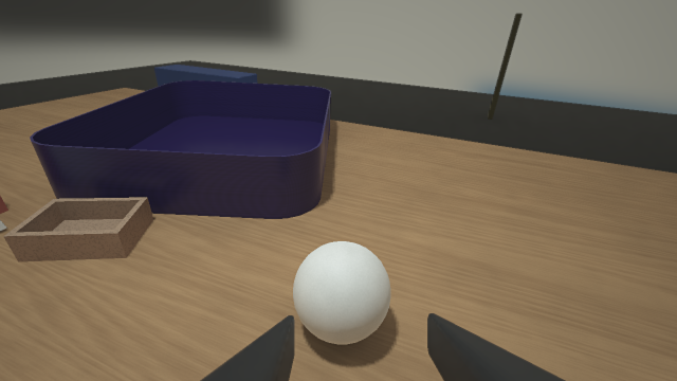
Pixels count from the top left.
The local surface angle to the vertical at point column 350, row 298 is 39°.
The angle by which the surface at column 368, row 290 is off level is 50°.
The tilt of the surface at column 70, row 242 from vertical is 0°.
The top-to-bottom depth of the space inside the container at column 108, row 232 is 0.7 inches.
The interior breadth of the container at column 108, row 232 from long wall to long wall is 1.7 inches.
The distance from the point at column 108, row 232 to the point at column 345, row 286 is 7.3 inches.
